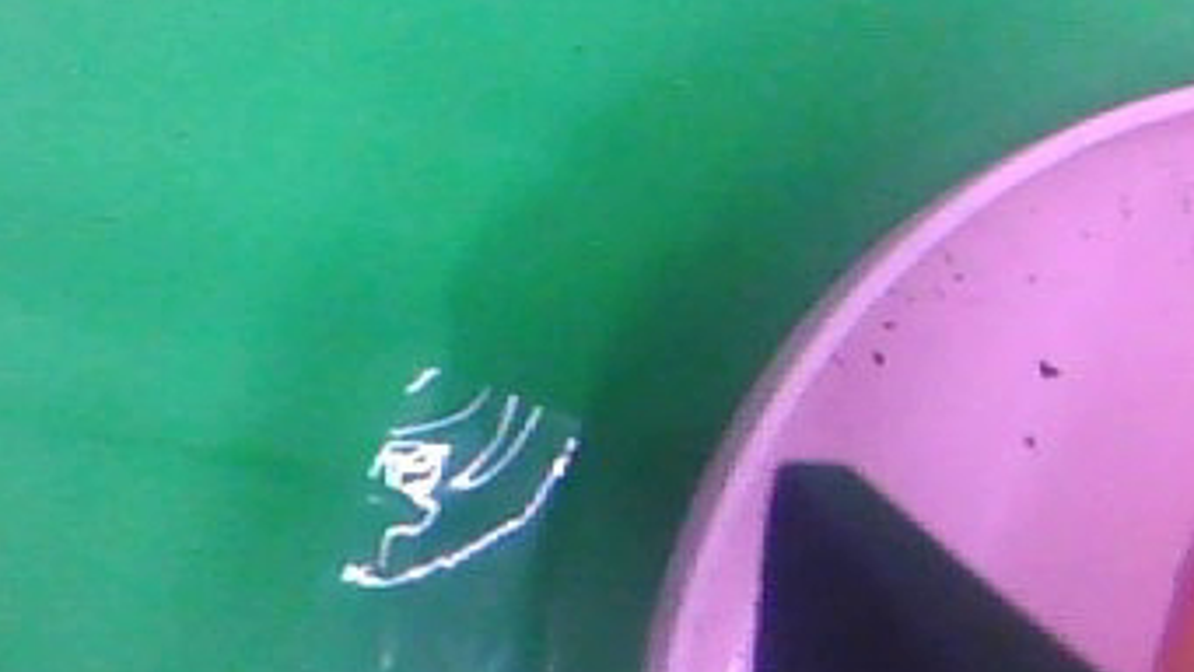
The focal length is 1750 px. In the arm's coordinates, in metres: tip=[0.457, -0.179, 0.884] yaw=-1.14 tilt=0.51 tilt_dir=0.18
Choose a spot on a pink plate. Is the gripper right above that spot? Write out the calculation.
Pink plate: pixel (1136, 306)
Where the gripper would land: (236, 461)
Error right in the picture ~ 0.140 m
Error up in the picture ~ 0.024 m
Picture right, in the arm's axes = (cos(yaw), sin(yaw)) = (cos(-1.14), sin(-1.14)) = (0.418, -0.909)
Picture up, in the arm's axes = (-sin(yaw), cos(yaw)) = (0.909, 0.418)
Move = error right * picture right + error up * picture up = 0.140 * (0.418, -0.909) + 0.024 * (0.909, 0.418) = (0.080, -0.117) m
Goal = tip + move = (0.457, -0.179) + (0.080, -0.117) = (0.537, -0.296) m
Length of the move = sqrt(0.080**2 + (-0.117)**2) = 0.142 m
Lined up (within 0.02 m)? 0.142 >= 0.02, so no
